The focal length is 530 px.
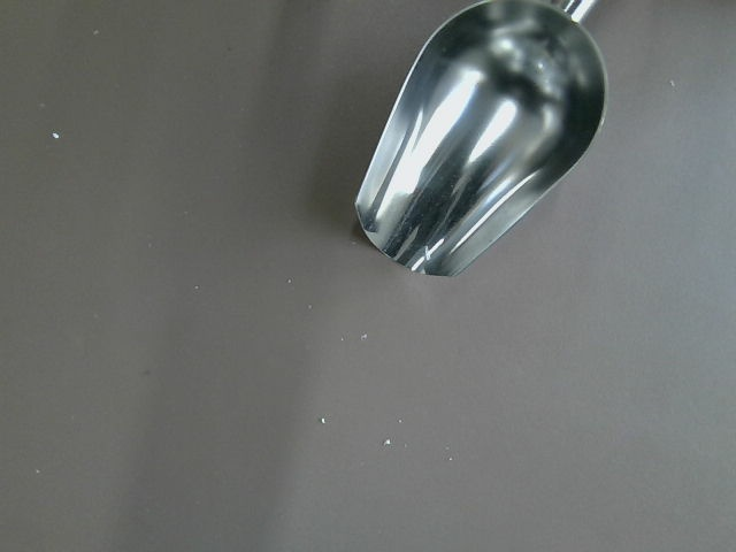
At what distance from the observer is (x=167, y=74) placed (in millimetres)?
307

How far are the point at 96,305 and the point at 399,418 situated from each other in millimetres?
189

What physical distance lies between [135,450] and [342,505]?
0.13 meters

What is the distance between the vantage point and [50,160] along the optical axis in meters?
0.31

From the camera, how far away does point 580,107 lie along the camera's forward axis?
0.885ft

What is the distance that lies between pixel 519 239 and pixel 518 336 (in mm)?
56

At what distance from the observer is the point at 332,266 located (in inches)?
12.17

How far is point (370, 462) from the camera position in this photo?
312 millimetres

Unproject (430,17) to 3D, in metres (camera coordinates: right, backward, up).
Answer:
(0.035, -0.304, 0.147)

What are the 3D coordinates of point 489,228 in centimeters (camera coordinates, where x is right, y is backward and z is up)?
(6.3, -28.1, 2.4)

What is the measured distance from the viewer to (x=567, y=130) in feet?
0.89

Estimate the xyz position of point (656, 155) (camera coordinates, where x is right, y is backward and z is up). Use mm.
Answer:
(164, -305, 68)

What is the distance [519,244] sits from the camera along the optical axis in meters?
0.31

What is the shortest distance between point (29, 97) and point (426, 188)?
236 mm

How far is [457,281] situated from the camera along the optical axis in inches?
12.14

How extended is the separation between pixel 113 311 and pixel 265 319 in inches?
3.51

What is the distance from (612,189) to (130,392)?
0.30 m

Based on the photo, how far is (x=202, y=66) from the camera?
1.006 ft
